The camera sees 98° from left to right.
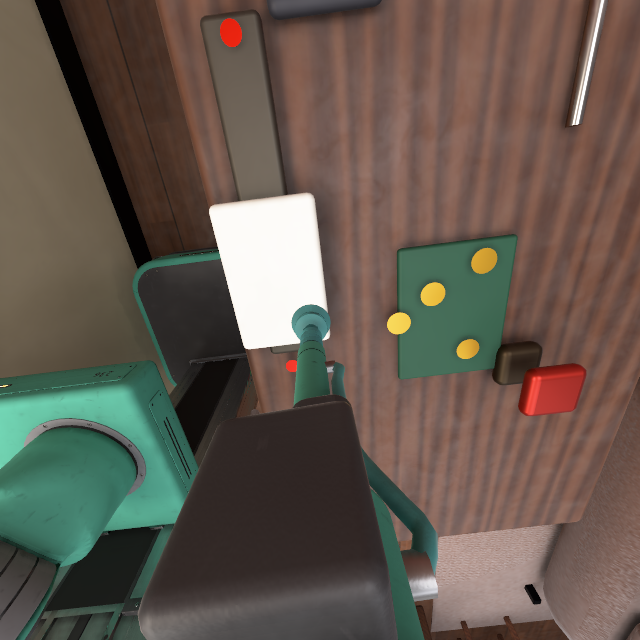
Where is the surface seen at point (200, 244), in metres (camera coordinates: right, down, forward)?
(-0.490, -0.309, 1.127)

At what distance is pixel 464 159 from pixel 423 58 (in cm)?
11.9

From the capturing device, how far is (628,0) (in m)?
0.30

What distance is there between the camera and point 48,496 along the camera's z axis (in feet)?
1.06

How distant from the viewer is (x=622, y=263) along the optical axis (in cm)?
41.0

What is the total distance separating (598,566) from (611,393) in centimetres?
196.5

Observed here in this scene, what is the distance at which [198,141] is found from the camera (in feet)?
1.09

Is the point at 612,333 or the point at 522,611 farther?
the point at 522,611

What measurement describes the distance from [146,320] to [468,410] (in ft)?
3.33

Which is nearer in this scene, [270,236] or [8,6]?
[270,236]

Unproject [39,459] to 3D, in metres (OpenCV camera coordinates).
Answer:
(-0.347, 0.173, 0.341)

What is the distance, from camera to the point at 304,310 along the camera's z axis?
0.22m

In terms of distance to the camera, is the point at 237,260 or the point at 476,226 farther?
the point at 476,226

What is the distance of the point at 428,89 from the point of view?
0.32 meters

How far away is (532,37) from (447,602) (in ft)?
11.26

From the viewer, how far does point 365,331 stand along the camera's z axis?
0.44m

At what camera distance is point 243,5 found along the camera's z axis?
287 mm

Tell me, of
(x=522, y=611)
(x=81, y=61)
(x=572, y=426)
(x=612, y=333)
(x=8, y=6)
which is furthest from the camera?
(x=522, y=611)

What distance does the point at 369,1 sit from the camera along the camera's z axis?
278 mm

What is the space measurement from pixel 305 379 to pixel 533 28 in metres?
0.46

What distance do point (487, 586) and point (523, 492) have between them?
8.382ft

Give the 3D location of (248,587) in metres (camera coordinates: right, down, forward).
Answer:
(-0.009, 0.032, 0.033)

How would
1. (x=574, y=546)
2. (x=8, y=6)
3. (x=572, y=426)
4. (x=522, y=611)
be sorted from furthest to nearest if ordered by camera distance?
1. (x=522, y=611)
2. (x=574, y=546)
3. (x=8, y=6)
4. (x=572, y=426)
